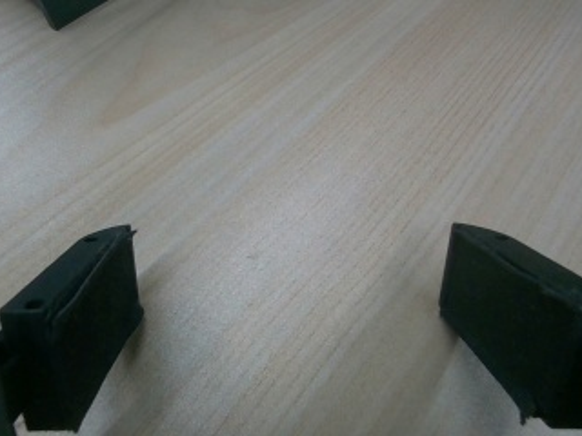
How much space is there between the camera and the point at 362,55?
156mm

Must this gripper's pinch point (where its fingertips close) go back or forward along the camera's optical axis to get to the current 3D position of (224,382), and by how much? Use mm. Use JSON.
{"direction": "back", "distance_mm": 20}

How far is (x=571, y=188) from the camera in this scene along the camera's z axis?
13.2cm

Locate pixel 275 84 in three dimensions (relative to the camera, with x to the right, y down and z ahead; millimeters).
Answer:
(-6, -49, 145)

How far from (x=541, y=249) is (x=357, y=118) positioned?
0.07 metres

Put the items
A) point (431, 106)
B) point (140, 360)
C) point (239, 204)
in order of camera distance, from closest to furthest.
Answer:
1. point (140, 360)
2. point (239, 204)
3. point (431, 106)

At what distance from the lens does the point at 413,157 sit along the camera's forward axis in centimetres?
13.3

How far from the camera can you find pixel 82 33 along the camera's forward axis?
15.2cm

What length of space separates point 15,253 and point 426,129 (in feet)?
0.44

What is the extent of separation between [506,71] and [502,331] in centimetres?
11.8

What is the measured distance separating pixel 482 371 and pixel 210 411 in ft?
0.22

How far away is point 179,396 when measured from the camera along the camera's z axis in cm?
9.2

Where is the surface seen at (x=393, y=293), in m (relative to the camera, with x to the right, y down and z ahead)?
(0.027, 0.020, 0.109)

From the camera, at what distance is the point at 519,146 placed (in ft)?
0.46

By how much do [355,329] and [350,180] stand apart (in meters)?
0.05

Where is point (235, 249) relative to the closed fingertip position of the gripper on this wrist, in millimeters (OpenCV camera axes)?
(-16, 2, -2)

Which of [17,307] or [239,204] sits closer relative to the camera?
[17,307]

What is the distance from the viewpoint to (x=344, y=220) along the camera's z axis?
119 millimetres

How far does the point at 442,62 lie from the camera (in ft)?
0.51

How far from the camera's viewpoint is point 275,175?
125 millimetres

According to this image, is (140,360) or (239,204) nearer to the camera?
(140,360)

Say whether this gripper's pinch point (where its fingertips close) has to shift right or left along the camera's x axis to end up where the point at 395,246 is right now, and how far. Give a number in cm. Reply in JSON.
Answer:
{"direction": "right", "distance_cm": 3.0}

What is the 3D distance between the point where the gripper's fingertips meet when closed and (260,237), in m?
0.009

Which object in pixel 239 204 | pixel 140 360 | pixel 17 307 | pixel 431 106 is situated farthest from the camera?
pixel 431 106

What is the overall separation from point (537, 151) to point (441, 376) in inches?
3.35

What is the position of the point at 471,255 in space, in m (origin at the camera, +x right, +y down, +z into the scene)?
(0.037, 0.008, 0.084)

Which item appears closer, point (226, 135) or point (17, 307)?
point (17, 307)
